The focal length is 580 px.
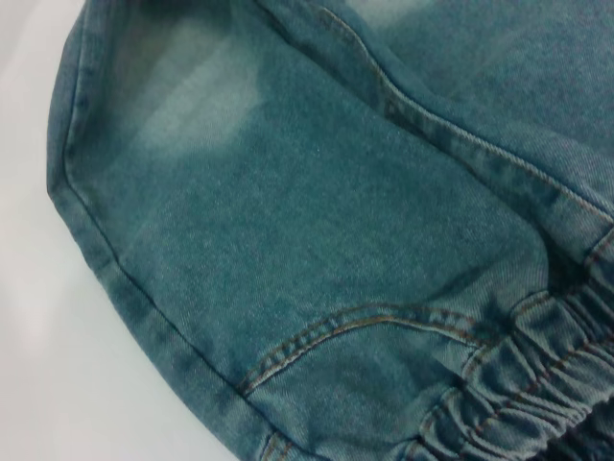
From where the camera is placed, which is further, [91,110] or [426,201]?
[91,110]

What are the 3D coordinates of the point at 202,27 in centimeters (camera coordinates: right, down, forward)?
(-7.2, -13.3, 38.1)

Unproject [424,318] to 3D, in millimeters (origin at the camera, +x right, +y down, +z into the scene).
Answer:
(45, 35, 235)

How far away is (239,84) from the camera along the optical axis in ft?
1.123

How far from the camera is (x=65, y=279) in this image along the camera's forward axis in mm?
321

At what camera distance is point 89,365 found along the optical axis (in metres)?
0.285

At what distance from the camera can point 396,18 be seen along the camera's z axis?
1.056 feet

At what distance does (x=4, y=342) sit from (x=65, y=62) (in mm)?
163

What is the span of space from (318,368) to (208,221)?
4.13 inches

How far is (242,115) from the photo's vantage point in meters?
0.329

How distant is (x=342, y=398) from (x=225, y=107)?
0.186m

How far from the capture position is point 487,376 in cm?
21.3

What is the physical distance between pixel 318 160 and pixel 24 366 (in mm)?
182

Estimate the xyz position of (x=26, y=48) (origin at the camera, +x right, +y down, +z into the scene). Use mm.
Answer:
(-229, -146, 467)

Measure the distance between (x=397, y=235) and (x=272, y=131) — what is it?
100 millimetres

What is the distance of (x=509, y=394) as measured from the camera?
0.207m

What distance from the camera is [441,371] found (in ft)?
0.737

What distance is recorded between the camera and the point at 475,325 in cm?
22.5

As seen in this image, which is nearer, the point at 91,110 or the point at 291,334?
the point at 291,334

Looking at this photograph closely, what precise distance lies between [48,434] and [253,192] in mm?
150

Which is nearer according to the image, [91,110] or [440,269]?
[440,269]
